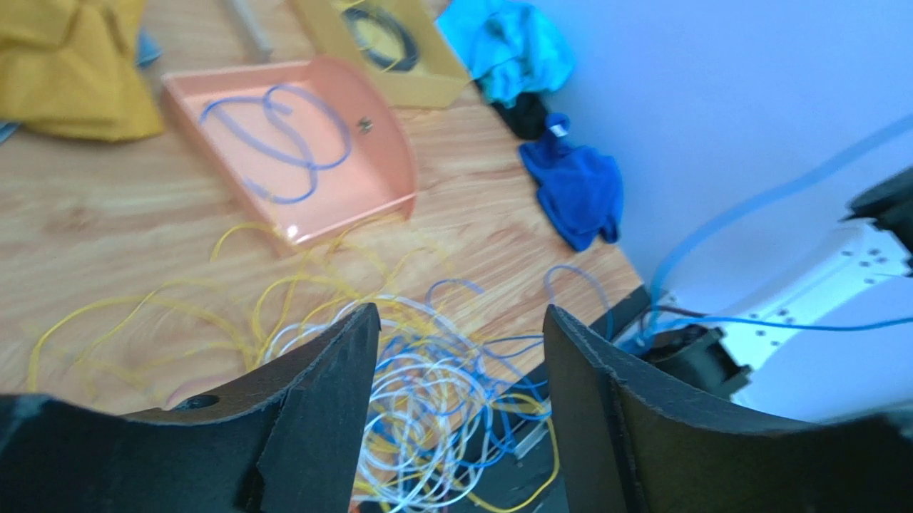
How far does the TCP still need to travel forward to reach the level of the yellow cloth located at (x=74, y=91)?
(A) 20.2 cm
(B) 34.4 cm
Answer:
(A) 20.2 cm
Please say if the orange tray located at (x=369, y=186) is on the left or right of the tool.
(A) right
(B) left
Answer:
(B) left
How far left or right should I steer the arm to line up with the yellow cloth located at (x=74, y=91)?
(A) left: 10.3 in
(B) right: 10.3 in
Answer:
(A) left: 10.3 in
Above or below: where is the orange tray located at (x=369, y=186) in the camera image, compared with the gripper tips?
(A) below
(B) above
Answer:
(B) above
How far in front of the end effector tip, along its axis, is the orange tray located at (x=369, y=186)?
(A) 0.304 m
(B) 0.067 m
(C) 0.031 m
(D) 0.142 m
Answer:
(A) 0.304 m
